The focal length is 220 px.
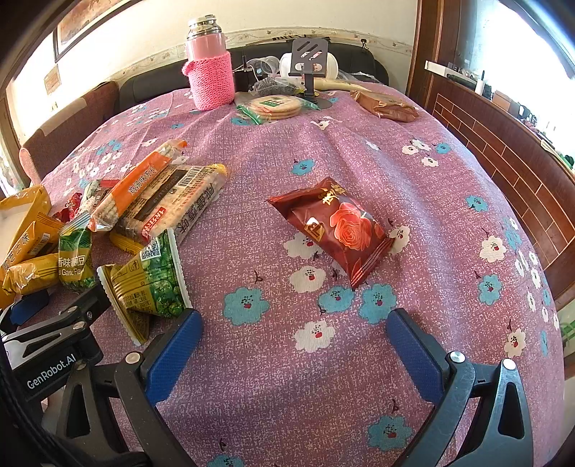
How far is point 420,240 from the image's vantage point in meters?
0.127

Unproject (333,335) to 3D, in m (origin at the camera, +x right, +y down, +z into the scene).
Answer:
(0.020, 0.045, 0.106)

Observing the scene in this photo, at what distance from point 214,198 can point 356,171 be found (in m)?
0.124

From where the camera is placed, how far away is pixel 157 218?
0.435 ft

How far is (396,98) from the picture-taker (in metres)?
0.278

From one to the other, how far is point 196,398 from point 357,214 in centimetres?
13.2

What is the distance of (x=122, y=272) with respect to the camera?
0.093 meters

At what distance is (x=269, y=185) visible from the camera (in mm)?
178

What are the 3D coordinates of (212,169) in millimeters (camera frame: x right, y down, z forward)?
(-66, -63, 162)

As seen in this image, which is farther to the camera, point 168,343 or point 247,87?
point 247,87

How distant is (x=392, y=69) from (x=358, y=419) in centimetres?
173.9

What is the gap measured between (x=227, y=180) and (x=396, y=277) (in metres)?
0.152

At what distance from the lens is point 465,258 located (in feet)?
0.408

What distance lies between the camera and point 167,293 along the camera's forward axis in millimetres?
103

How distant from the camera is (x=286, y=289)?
0.124 meters

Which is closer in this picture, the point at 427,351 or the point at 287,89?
the point at 427,351

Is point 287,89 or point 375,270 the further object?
point 287,89

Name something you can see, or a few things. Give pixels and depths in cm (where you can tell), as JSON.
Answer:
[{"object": "wooden ledge", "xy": [503, 144]}, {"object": "red rose packet", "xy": [334, 226], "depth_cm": 11.6}, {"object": "small green-yellow packet", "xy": [147, 284], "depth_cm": 9.8}, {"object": "phone stand", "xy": [309, 61], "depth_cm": 25.9}, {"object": "knitted sleeve", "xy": [208, 72], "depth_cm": 25.7}, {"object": "brown bag", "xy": [388, 106], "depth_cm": 25.3}]
